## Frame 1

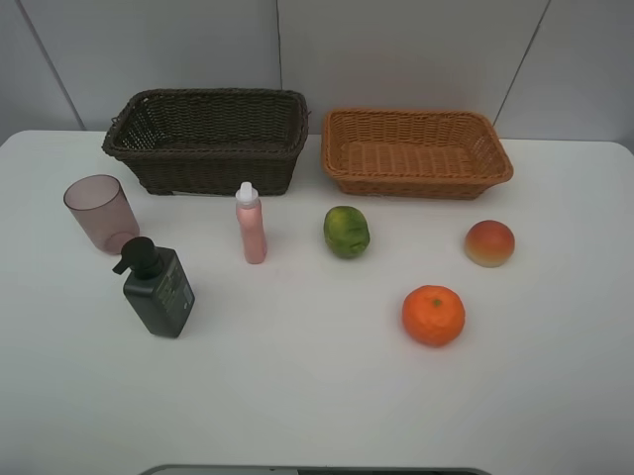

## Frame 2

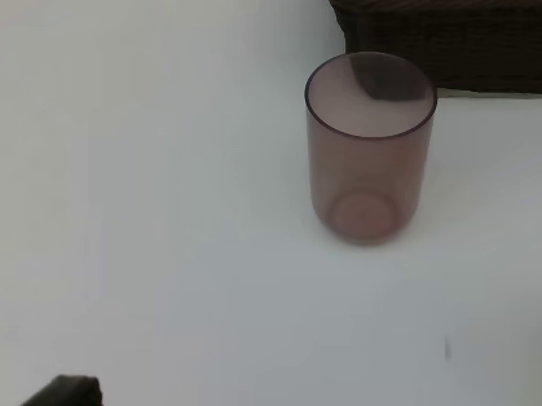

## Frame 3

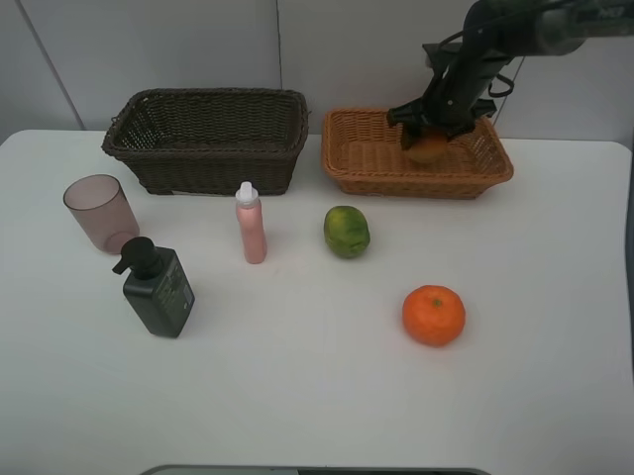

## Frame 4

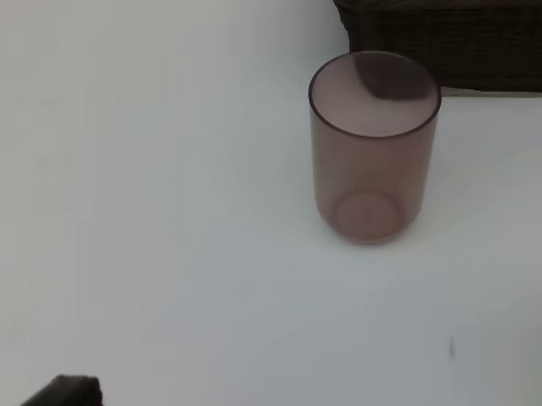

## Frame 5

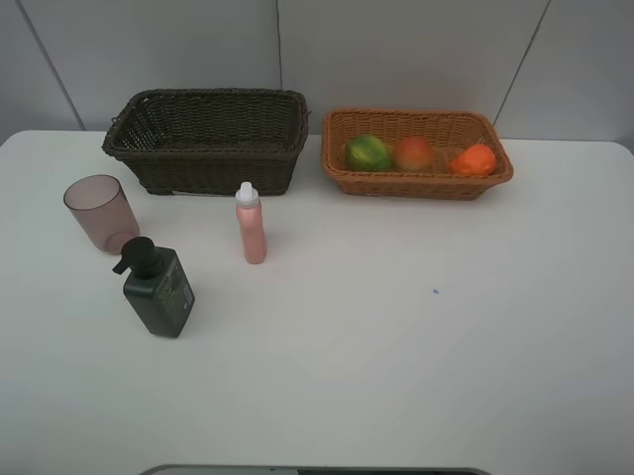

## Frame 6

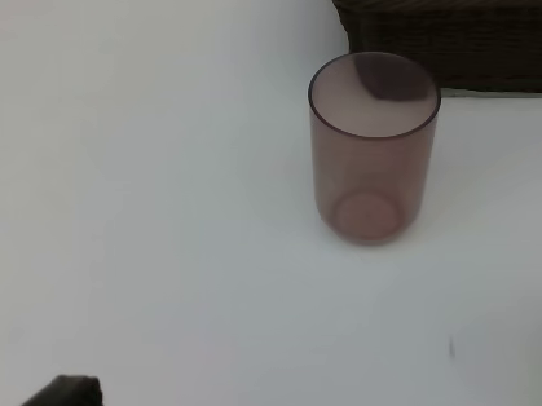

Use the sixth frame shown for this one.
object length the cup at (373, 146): 11.2 cm
